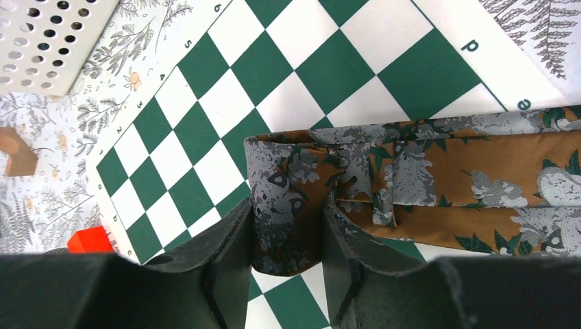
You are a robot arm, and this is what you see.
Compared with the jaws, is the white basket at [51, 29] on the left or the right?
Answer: left
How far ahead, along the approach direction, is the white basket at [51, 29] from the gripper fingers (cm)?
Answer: 17.2
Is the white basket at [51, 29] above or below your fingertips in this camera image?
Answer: above
